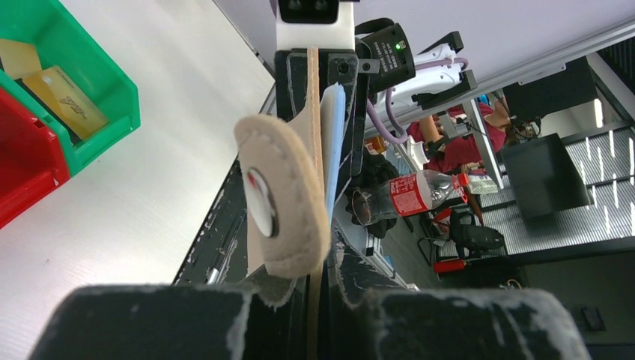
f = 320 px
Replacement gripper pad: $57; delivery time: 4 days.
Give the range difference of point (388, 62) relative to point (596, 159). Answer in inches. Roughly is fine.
Around -139 in.
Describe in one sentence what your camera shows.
A gripper holds a flat beige piece with a round button-like spot above a white surface with a green bin and a red bin, while a plastic bottle, robot equipment and people can be seen in a room behind.
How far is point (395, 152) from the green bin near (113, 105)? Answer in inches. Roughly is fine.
Around 50 in.
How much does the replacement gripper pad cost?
It costs $57.
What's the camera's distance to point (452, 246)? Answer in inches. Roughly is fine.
Around 164 in.
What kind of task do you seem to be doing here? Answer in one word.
Sorting
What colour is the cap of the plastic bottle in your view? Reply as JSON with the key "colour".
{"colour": "red"}
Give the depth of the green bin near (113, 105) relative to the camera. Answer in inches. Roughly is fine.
Around 17 in.
